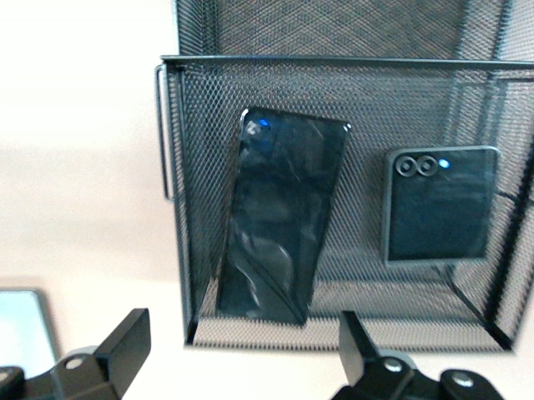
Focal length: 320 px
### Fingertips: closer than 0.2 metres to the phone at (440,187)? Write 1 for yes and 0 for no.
1

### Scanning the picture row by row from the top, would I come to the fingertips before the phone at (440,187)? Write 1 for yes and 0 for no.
0

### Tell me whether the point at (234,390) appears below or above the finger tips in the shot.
below

